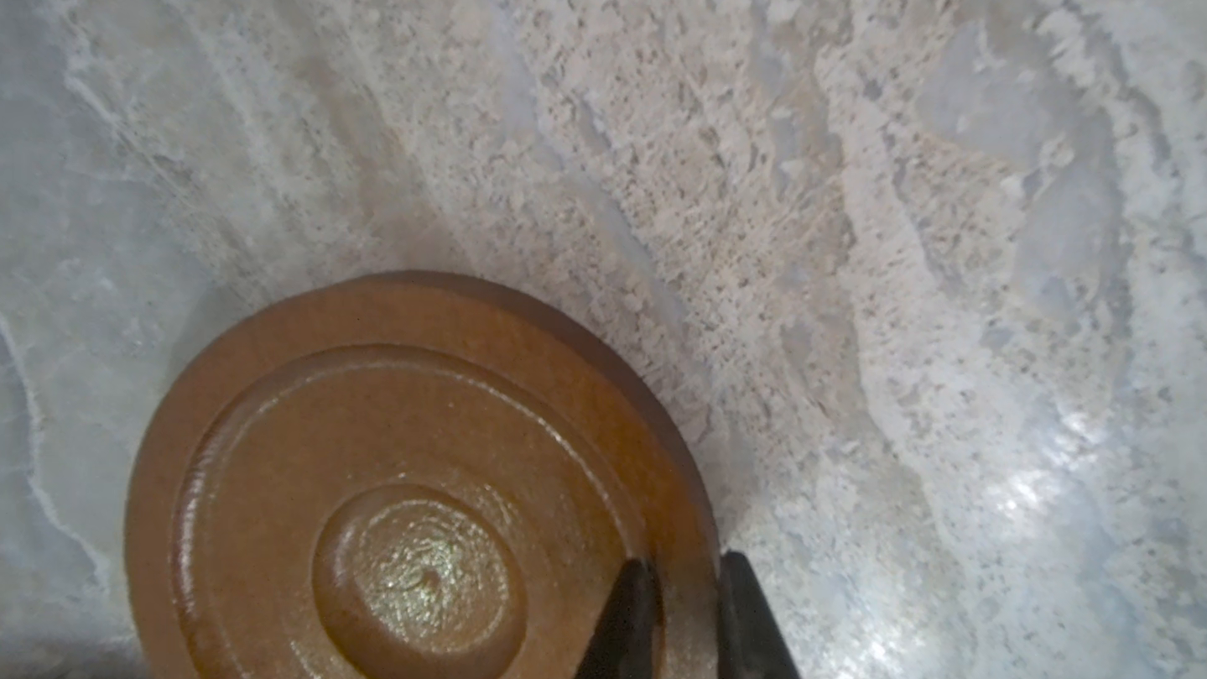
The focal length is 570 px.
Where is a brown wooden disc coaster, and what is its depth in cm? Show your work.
Location: (409, 471)
Opposite edges: (128, 502), (707, 502)
Size in the image = 707 − 128 = 579 px
Physical size ≈ 10.7 cm
Depth = focal length × physical size / size in the image = 570 × 10.7 / 579 = 10.5 cm
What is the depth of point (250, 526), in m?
0.104
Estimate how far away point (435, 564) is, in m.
0.102
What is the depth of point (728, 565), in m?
0.090
